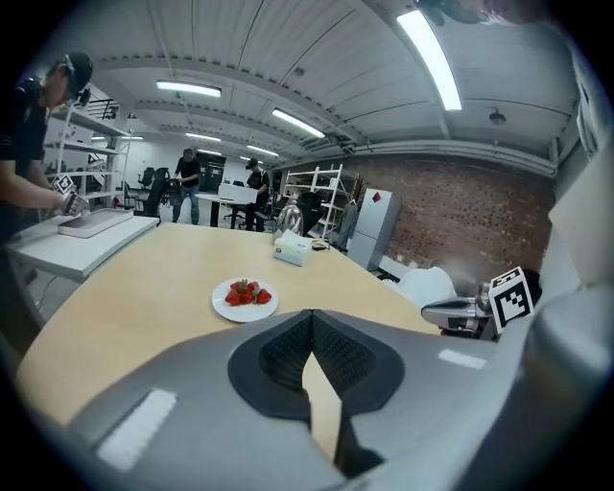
Find the depth of the surface at (190, 142). Measure in centimetres. 380
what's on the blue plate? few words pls Strawberries, but the plate is white.
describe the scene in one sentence A gripper is held over a light wooden table with a plate of strawberries and a tissue box on it, in a workshop-like room with people, shelves and a brick wall in the background.
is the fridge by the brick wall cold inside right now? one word Unknown
Tell me if the plate at (240, 314) is nearer to the camera than 20cm. no
